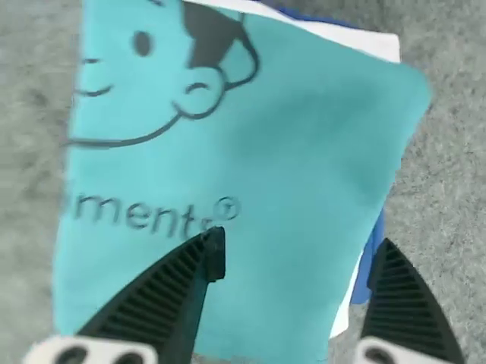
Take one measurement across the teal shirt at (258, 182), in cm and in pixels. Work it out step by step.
Actual span ≈ 14.5 cm
Endpoints: (66, 161), (385, 197)
Apparent span = √((385 - 66)² + (197 - 161)²) = 321 px
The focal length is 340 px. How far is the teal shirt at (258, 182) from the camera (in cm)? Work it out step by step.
Depth = focal length × actual span / apparent span = 340 × 14.5 / 321 = 15.4 cm
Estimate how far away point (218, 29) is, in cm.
15.4
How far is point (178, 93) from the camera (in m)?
0.160
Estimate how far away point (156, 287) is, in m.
0.096
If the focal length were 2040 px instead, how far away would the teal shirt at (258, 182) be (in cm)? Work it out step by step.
Depth = focal length × actual span / apparent span = 2040 × 14.5 / 321 = 92.1 cm
